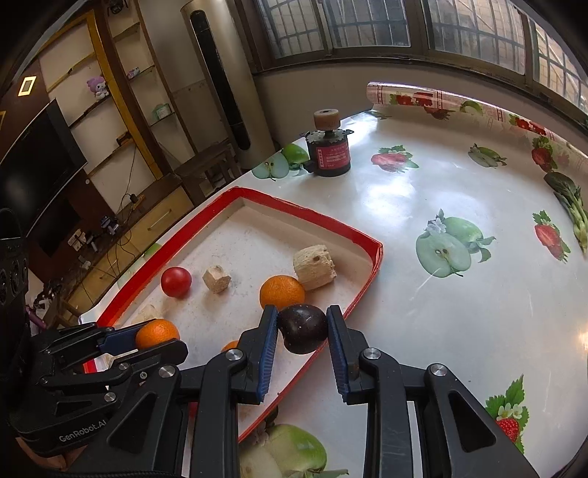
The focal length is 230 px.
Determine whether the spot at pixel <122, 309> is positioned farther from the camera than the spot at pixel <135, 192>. No
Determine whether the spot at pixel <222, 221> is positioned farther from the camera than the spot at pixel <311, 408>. Yes
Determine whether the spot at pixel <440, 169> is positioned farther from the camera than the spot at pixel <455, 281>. Yes
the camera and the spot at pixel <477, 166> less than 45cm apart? Yes
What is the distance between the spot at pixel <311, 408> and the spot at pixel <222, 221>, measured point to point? 23.3cm
